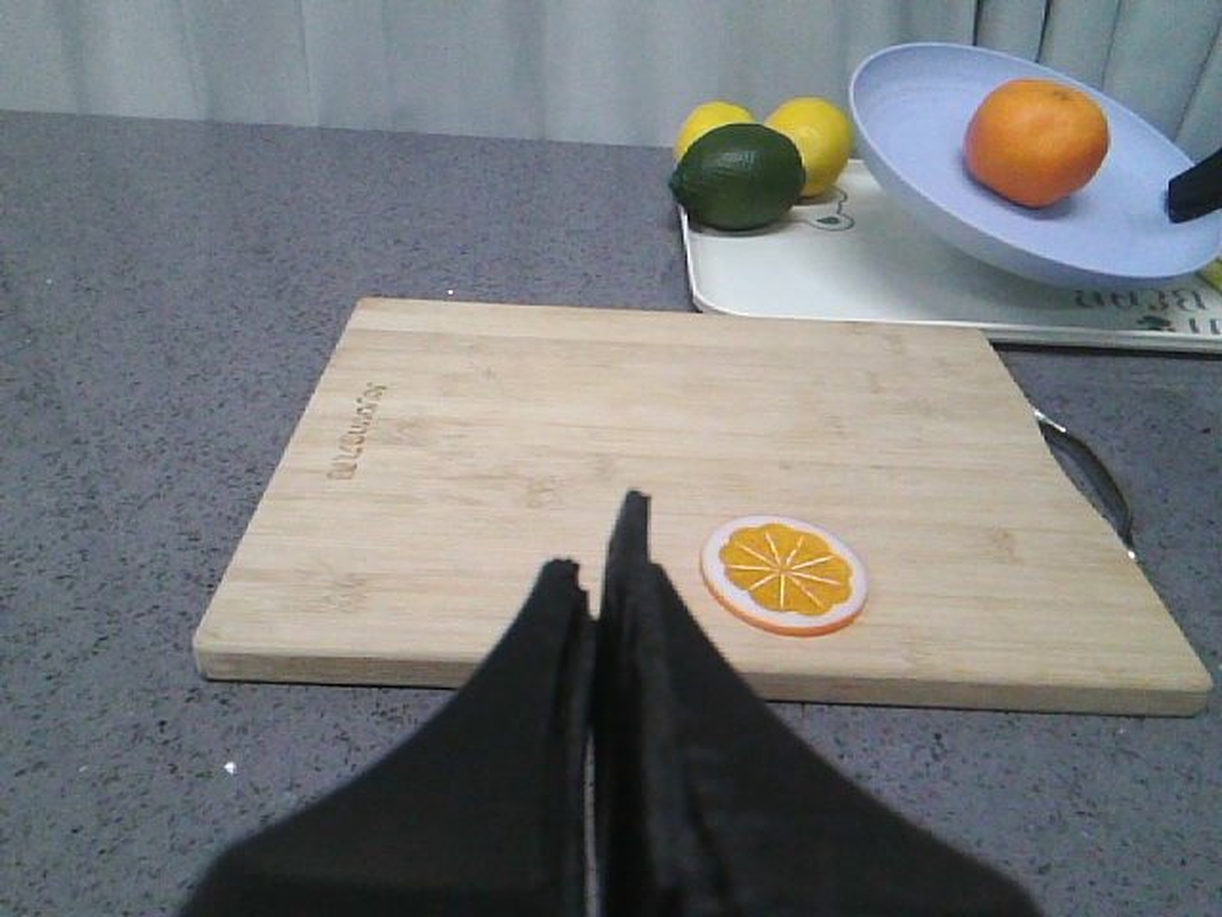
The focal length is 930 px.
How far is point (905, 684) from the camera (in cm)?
30.3
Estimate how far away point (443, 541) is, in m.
0.340
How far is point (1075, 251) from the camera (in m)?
0.523
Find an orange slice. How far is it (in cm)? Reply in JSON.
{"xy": [778, 572], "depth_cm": 33.0}
